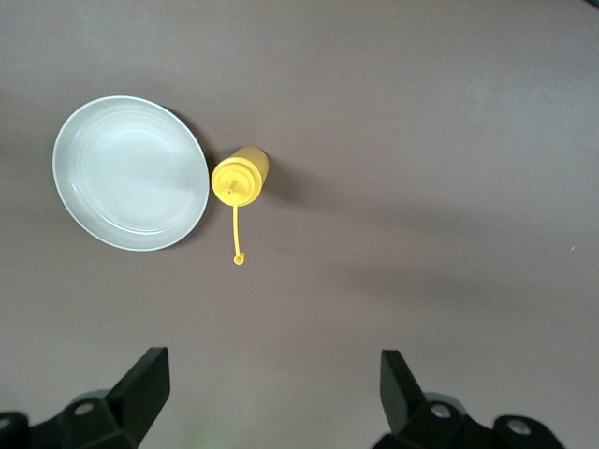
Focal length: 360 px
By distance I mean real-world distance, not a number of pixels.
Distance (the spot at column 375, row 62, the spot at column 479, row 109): 14.5 cm.
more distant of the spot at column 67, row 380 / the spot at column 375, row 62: The spot at column 67, row 380.
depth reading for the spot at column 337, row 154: 47.0 cm.
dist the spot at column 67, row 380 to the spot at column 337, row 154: 55.5 cm.
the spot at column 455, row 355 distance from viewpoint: 56.0 cm.
